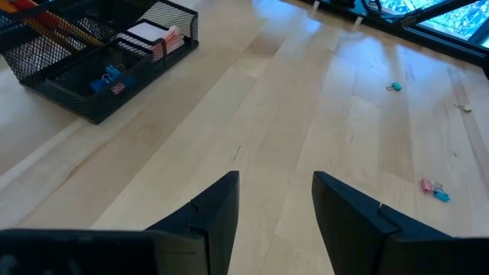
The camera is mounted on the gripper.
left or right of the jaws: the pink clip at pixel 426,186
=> right
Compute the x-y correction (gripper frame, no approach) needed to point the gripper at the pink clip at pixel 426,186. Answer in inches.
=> right by 8.3 and down by 4.0
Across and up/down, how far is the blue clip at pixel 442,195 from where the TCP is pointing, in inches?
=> right by 8.8 and down by 4.2
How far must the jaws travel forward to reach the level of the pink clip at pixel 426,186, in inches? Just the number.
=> 6.6
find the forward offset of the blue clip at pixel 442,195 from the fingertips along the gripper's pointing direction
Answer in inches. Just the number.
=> 6.2
